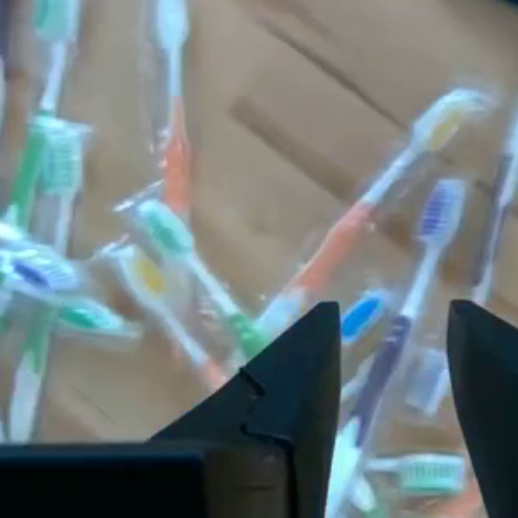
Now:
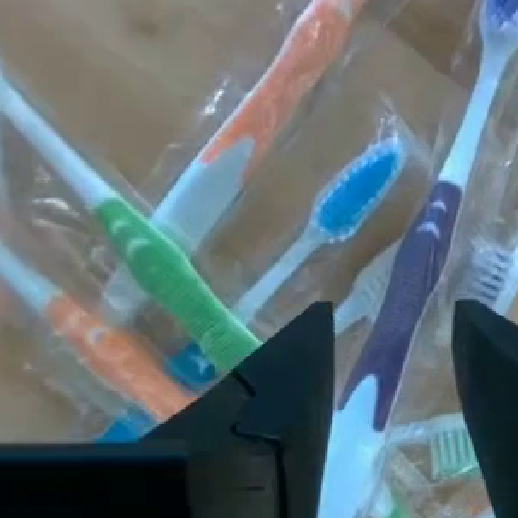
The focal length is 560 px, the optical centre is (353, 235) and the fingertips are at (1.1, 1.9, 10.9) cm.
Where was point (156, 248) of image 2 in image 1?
[255, 339]
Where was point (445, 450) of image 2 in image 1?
[410, 475]
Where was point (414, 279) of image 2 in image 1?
[378, 367]
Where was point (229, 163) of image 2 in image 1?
[294, 299]
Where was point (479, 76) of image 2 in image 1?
[424, 260]
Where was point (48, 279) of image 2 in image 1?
[204, 350]
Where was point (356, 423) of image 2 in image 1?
[341, 440]
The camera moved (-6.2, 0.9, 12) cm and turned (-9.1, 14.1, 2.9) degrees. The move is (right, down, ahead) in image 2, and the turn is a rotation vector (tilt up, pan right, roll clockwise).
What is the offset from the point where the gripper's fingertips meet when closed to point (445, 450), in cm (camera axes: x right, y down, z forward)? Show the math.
In image 1: (410, 475)
Lens distortion: small
With the camera's turn undone = (410, 475) rotated by (9.1, -14.1, -2.9) degrees = (281, 376)
Disparity in x = 281 − 445 = -164 px
Pixels from centre = 281 − 353 = -72 px
Depth = (focal length × move right − pixels from centre × move ahead) ÷ disparity = (560 × (-6.2) − (-72) × 12) ÷ (-164) = (-3472 − (-864)) ÷ (-164) = -2608 ÷ (-164) = 15.9 cm
Right of the camera = (x − centre x) × depth ÷ focal length = (445 − 353) × 15.9 ÷ 560 = 2.6 cm
Down from the camera = (y − centre y) × depth ÷ focal length = (450 − 235) × 15.9 ÷ 560 = 6.1 cm
From the fingertips = (right, down, depth) − fingertips = (2.6, 6.1, 15.9) − (1.1, 1.9, 10.9) = (1.5, 4.2, 5.0) cm
Would the fingertips close on that exact spot? no
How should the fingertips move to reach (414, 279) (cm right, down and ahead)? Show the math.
In image 1: (378, 367)
Lens distortion: small
With the camera's turn undone = (378, 367) rotated by (9.1, -14.1, -2.9) degrees = (244, 279)
Disparity in x = 244 − 414 = -170 px
Pixels from centre = 244 − 353 = -109 px
Depth = (focal length × move right − pixels from centre × move ahead) ÷ disparity = (560 × (-6.2) − (-109) × 12) ÷ (-170) = (-3472 − (-1308)) ÷ (-170) = -2164 ÷ (-170) = 12.7 cm
Right of the camera = (x − centre x) × depth ÷ focal length = (414 − 353) × 12.7 ÷ 560 = 1.4 cm
Down from the camera = (y − centre y) × depth ÷ focal length = (279 − 235) × 12.7 ÷ 560 = 1.0 cm
From the fingertips = (right, down, depth) − fingertips = (1.4, 1.0, 12.7) − (1.1, 1.9, 10.9) = (0.3, -0.9, 1.8) cm
Would the fingertips close on that exact spot? no
